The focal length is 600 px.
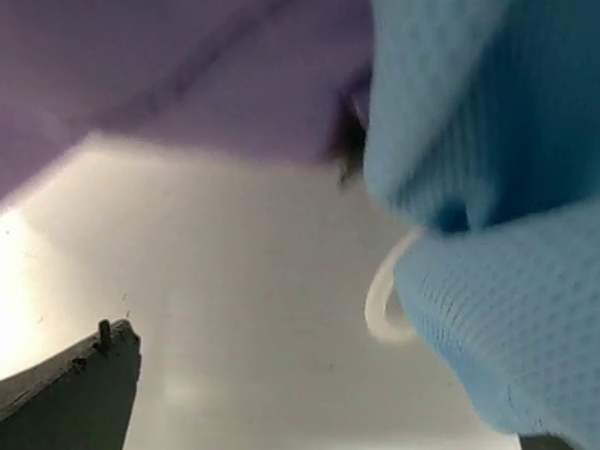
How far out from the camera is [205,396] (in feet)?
0.584

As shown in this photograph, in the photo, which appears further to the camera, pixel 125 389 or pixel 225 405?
pixel 225 405

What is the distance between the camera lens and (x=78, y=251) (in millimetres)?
184

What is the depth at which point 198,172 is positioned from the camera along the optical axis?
0.619 ft

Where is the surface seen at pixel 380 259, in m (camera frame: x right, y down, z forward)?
(0.025, 0.011, 0.186)

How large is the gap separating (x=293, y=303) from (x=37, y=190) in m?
0.086

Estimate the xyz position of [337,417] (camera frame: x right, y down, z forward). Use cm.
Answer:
(1.2, 5.8, 17.9)

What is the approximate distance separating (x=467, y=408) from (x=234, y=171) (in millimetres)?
103

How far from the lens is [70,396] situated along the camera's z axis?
0.358ft

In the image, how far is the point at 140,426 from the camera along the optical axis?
17.6cm

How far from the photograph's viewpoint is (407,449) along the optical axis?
0.178m

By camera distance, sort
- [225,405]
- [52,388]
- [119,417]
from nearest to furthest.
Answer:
1. [52,388]
2. [119,417]
3. [225,405]

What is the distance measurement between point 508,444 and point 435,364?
0.033 metres

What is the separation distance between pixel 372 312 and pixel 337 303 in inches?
0.44

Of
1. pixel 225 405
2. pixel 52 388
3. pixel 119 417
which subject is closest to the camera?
pixel 52 388

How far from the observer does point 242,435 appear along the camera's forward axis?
0.580 ft

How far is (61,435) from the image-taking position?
10.5cm

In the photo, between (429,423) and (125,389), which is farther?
(429,423)

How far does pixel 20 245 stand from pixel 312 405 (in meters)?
0.100

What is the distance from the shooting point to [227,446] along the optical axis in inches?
6.94

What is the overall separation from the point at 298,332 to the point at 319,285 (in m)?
0.016

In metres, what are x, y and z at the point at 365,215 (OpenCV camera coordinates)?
(0.021, -0.003, 0.188)
